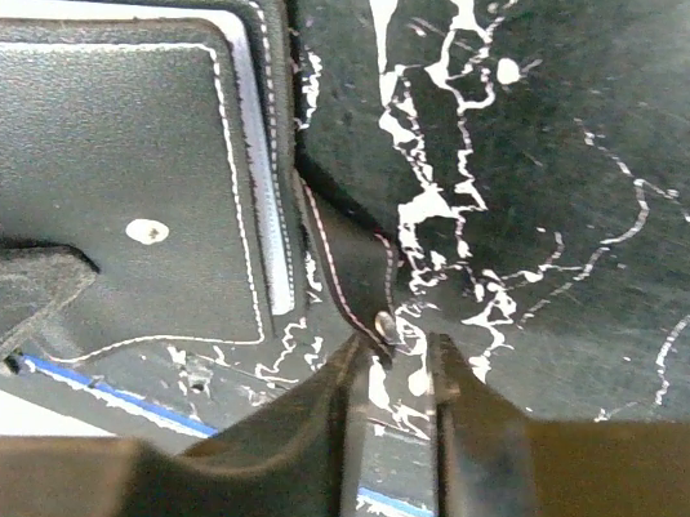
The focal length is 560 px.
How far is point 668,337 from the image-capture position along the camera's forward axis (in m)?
0.126

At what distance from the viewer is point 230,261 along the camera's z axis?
14.8 cm

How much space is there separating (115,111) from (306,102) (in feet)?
0.127

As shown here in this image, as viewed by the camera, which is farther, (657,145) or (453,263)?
(453,263)

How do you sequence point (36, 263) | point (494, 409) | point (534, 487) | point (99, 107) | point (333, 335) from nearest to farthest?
point (534, 487), point (494, 409), point (99, 107), point (36, 263), point (333, 335)

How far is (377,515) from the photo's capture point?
0.272m

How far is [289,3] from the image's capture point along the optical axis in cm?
11.5

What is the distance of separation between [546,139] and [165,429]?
10.47 inches

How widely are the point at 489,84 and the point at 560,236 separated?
0.038m

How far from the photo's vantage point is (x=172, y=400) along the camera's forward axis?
0.285m

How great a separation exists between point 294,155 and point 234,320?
0.179 ft

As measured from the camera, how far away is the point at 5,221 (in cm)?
13.7

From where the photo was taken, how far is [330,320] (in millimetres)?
181

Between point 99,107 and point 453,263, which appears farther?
point 453,263

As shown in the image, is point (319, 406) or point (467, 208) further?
point (467, 208)

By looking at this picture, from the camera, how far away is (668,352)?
0.425 ft

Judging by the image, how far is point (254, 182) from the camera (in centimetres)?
13.1

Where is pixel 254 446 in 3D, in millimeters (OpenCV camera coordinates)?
(-12, 25, 75)

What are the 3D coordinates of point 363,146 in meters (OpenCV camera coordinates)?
(0.005, -0.026, 0.130)

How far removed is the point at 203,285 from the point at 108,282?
0.078ft

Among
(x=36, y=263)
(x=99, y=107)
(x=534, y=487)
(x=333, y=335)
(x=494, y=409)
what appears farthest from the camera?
(x=333, y=335)

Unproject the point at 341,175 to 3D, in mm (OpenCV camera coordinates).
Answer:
(0, -20, 139)

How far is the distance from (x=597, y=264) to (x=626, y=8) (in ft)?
0.185
